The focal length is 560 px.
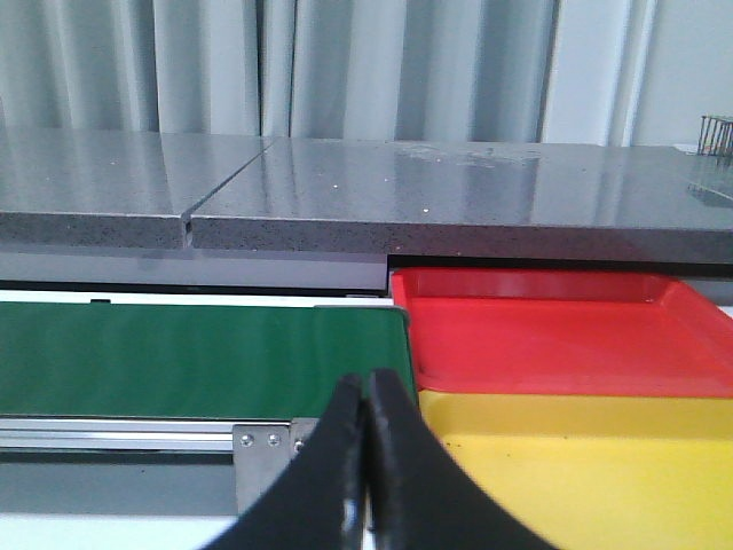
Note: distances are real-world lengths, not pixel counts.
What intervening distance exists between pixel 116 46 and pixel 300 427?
1.156m

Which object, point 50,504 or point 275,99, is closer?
point 50,504

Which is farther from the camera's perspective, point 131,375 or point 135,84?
point 135,84

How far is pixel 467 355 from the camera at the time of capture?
52.9cm

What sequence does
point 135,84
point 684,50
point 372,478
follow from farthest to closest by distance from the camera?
1. point 135,84
2. point 684,50
3. point 372,478

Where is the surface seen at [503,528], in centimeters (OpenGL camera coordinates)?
(1.6, -3.0, -6.3)

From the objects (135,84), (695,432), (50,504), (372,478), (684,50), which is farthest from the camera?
(135,84)

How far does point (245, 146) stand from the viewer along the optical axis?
1.079 metres

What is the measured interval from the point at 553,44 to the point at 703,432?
0.947 meters

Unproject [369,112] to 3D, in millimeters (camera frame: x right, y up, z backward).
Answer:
(14, 333, -1262)

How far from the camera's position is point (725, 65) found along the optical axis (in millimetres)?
1136

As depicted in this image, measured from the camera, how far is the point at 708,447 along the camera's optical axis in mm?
413

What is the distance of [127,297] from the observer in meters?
0.651

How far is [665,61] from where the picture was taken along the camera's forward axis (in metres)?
1.139

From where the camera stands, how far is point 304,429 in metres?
0.328

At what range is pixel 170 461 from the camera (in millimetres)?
364

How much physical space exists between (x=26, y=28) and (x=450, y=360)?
1258 millimetres

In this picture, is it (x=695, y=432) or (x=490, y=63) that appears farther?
(x=490, y=63)

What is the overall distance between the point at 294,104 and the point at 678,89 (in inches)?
31.16

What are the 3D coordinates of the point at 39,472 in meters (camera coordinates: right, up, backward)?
(-0.208, -0.135, -0.365)

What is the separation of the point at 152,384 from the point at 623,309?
0.501 meters

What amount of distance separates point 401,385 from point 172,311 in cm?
38.7

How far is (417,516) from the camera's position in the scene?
66 mm
